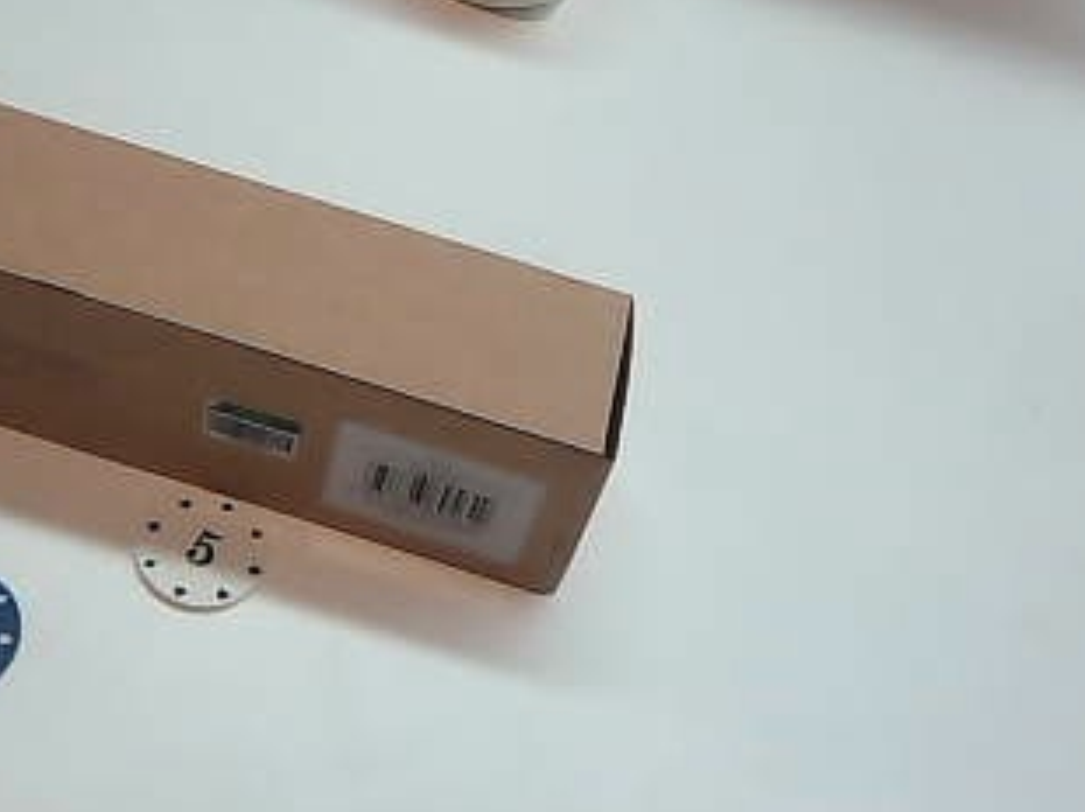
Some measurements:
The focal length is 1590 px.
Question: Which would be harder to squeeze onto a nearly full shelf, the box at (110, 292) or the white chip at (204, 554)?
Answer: the box

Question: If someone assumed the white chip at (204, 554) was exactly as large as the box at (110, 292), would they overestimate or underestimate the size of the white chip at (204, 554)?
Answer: overestimate

